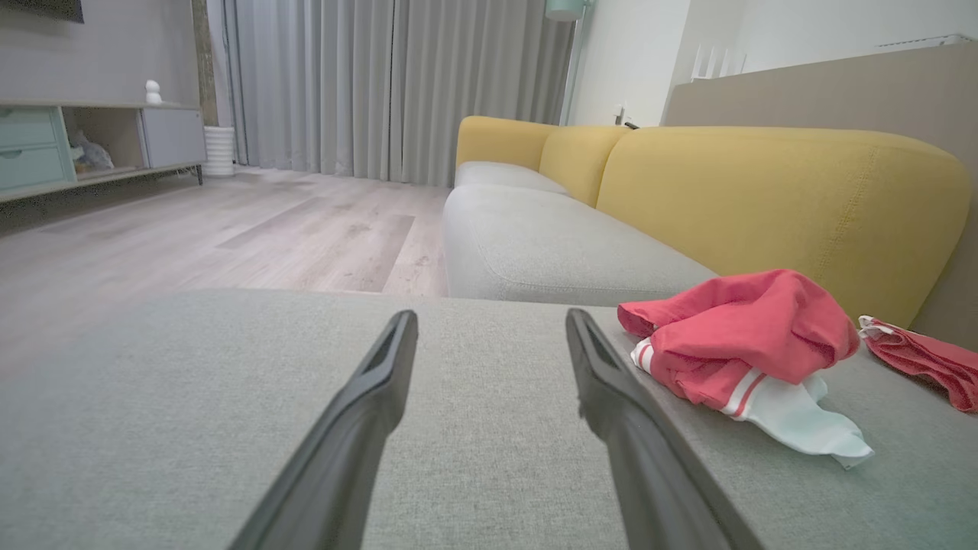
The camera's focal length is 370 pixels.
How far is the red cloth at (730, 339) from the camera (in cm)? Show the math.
Actual size ~ 14.7 cm
Edges: (651, 362), (841, 309)
Size in pixels = sqrt((841 - 651)**2 + (362 - 309)**2) = 197 px
Depth = focal length * actual size / size in pixels = 370 * 14.7 / 197 = 27.6 cm
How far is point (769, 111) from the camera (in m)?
1.13
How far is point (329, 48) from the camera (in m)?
3.05
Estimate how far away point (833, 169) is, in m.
0.64
